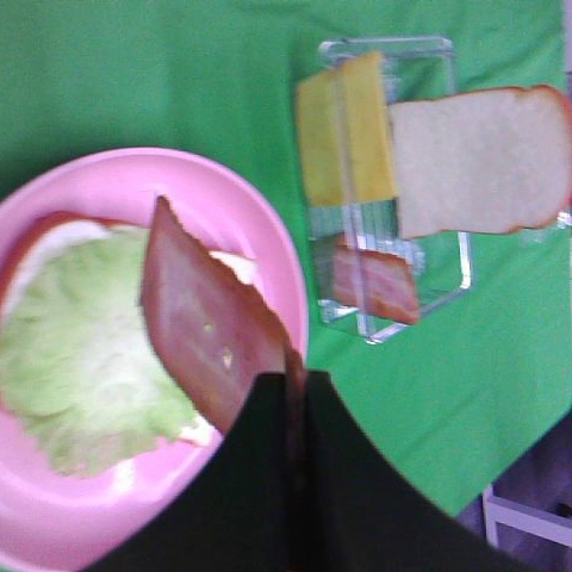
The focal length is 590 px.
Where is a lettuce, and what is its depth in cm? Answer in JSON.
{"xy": [74, 358], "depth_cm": 26.8}
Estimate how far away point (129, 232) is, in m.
0.285
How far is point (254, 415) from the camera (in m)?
0.097
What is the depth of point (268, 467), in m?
0.082
